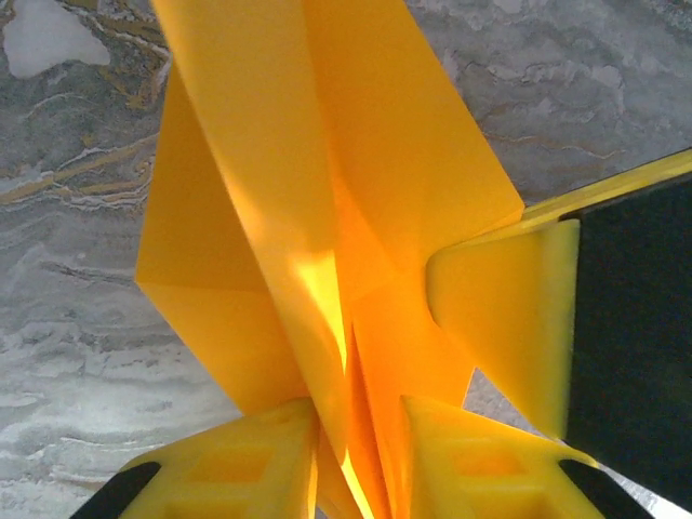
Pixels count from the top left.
Which one is less deep in the scene, the surface at (528,205) or the surface at (194,375)? Reply in plain English.

For the surface at (528,205) versus the surface at (194,375), closer to the camera is the surface at (194,375).

How far apart, point to point, are the surface at (310,297) and the surface at (171,229) (cm)? Reply in plain English.

The distance of the surface at (310,297) from the surface at (171,229) is about 4.2 centimeters.

Which is at a greater distance from the camera, the surface at (310,297) or the surface at (78,67)? Reply in plain English.

Of the surface at (310,297) and the surface at (78,67), the one farther from the camera is the surface at (78,67).

distance from camera to the surface at (87,212) (cm)? Reply in plain English.

In this image, the depth of the surface at (87,212) is roughly 10.5 centimeters.

Estimate the real-world distance between the surface at (67,92) and the surface at (194,375). In cm, please. Reply in plain English.

Straight-line distance, the surface at (67,92) to the surface at (194,375): 7.8 centimeters.

does the surface at (171,229) exceed 5 centimeters in distance from the camera

Yep

What is the true 3D distance from the surface at (528,205) to the surface at (87,212) (cm)? Reply in plain English.

The surface at (528,205) and the surface at (87,212) sit about 12.9 centimeters from each other.

